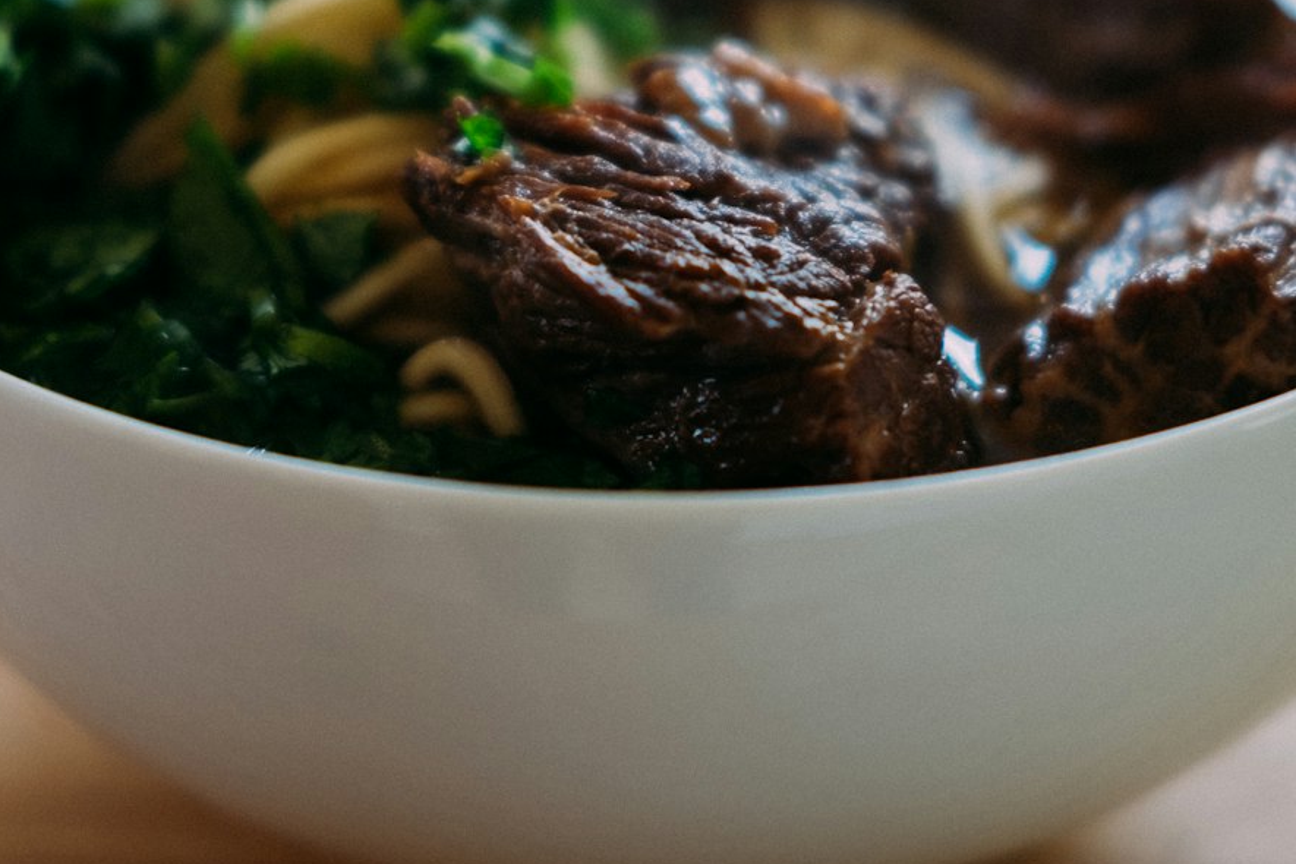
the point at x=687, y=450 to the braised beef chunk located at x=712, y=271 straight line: 1.5cm
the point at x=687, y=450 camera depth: 24.3cm
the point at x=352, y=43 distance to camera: 28.9cm
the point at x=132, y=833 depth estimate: 27.4cm
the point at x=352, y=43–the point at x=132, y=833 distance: 7.5cm
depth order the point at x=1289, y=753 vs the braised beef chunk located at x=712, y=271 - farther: the point at x=1289, y=753
